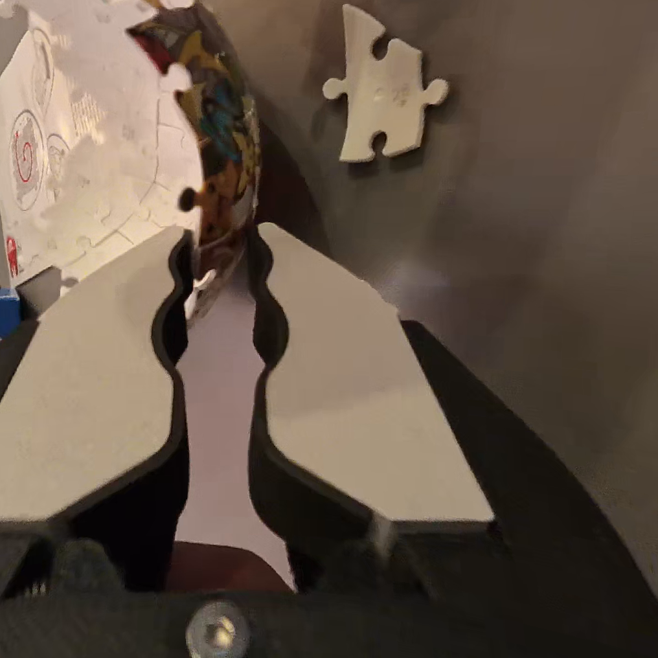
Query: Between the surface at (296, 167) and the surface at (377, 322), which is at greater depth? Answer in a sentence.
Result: The surface at (296, 167) sits farther back.
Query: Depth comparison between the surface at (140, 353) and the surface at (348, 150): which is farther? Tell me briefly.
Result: Probably the surface at (348, 150).
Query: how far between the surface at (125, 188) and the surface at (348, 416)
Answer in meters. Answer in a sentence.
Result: That's roughly 0.122 meters.
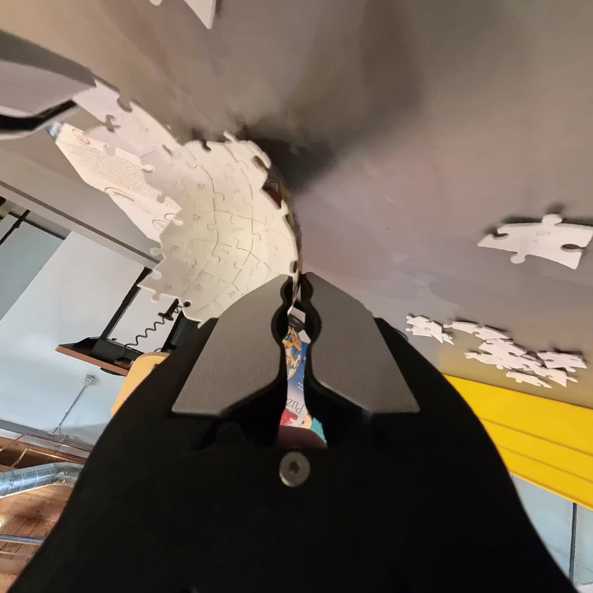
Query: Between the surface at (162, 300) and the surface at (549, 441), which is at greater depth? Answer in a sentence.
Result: The surface at (162, 300) sits farther back.
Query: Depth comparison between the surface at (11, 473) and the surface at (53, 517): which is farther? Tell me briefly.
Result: Probably the surface at (53, 517).
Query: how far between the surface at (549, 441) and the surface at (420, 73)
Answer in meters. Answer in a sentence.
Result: That's roughly 0.412 meters.
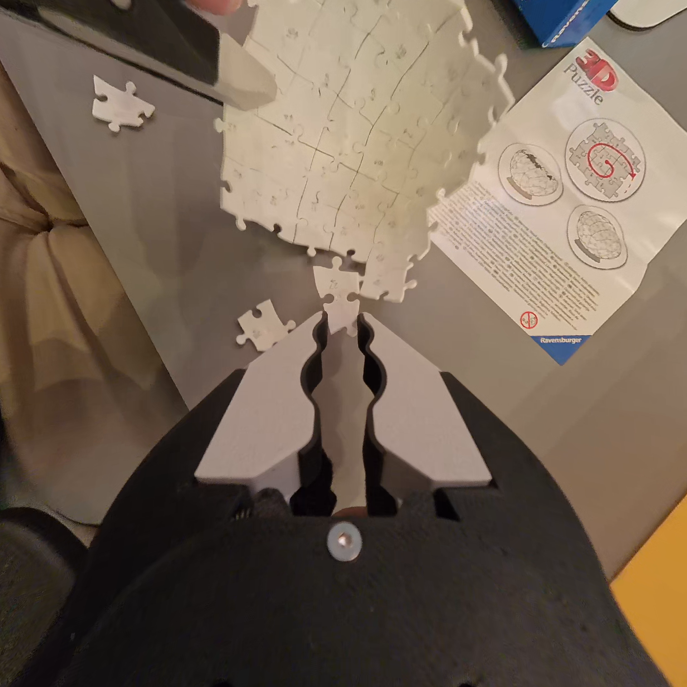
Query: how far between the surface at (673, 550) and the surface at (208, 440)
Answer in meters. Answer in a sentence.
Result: That's roughly 0.271 meters.
